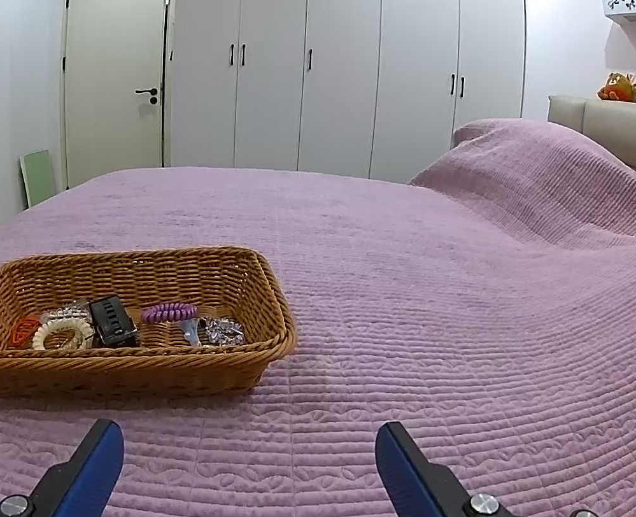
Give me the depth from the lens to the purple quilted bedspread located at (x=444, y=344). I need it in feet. 1.3 ft.
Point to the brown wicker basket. (x=10, y=281)
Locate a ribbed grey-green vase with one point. No ribbed grey-green vase in view, so I can't say.
